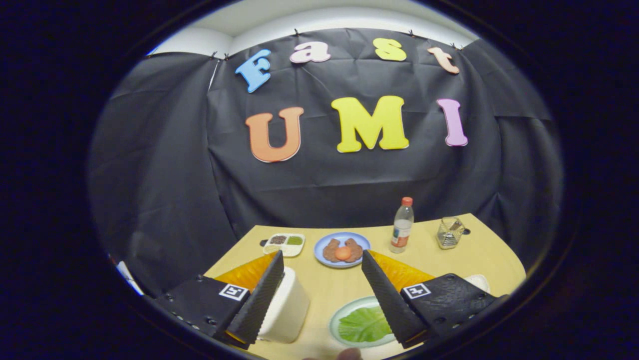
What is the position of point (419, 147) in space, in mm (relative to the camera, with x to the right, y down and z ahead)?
(470, -201, 680)

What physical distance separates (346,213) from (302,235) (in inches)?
10.26

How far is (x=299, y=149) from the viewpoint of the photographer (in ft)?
2.508

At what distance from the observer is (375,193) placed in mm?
760

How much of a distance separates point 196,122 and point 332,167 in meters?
0.855

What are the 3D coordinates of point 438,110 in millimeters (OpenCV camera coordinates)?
(605, -444, 601)

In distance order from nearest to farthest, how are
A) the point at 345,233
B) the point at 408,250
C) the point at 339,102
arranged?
the point at 408,250
the point at 345,233
the point at 339,102

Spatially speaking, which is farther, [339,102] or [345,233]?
[339,102]

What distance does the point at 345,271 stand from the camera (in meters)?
0.433

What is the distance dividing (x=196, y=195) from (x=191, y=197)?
0.125 feet

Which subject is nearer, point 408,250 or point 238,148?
point 408,250

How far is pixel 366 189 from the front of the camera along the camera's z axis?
0.760 metres

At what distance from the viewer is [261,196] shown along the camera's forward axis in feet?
2.709

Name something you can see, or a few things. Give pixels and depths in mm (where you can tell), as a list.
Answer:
- clear glass container (449, 233)
- blue plate (319, 249): 548 mm
- leafy greens (364, 325)
- clear bottle (402, 225)
- table (434, 260): 385 mm
- toaster (287, 309)

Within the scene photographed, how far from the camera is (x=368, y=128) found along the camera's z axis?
2.310 feet

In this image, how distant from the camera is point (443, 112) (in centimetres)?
59.4

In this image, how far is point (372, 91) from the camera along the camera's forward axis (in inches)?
25.55

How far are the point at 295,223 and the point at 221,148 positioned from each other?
0.645 metres
